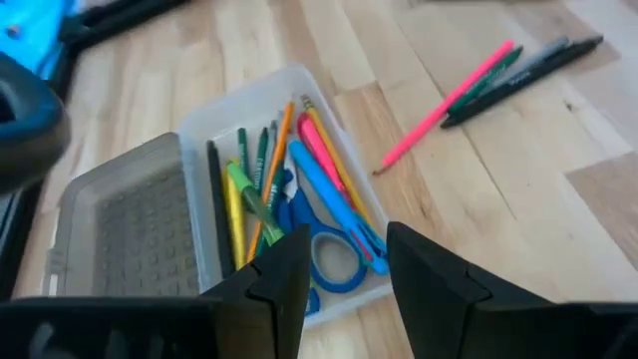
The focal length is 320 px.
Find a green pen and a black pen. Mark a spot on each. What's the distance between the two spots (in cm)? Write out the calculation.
Green pen: pixel (505, 63), depth ≈ 27.2 cm
Black pen: pixel (574, 51), depth ≈ 25.5 cm
Offset in the image plane ≈ 4.6 cm
Depth offset = 27.2 - 25.5 = 1.7 cm
Distance = √(offset in the image plane² + depth offset²) = √(4.6² + 1.7²) = 4.9 cm
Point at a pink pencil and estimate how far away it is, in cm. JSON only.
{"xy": [429, 123], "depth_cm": 26.7}
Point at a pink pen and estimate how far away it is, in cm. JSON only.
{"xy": [311, 139], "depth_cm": 28.0}
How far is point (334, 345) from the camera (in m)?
0.211
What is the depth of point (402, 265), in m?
0.090
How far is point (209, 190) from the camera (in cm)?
27.8
